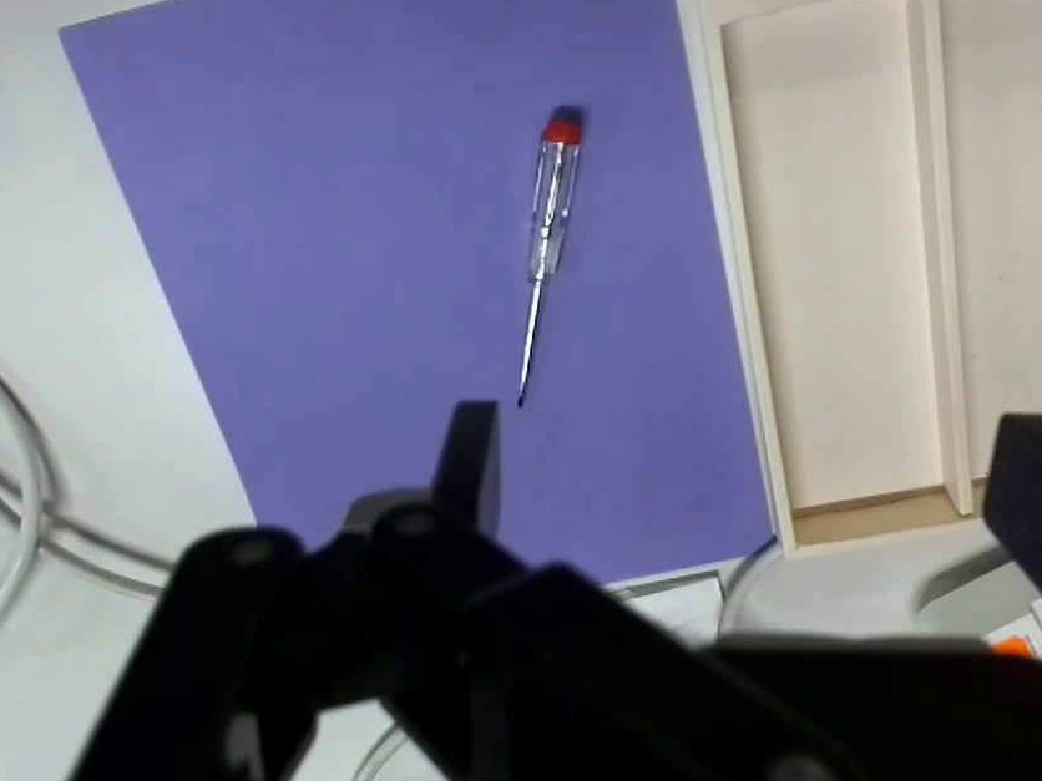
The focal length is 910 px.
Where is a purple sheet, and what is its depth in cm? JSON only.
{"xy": [320, 97], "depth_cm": 40.0}
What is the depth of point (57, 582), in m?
0.49
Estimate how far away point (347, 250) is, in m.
0.42
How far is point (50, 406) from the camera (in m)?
0.45
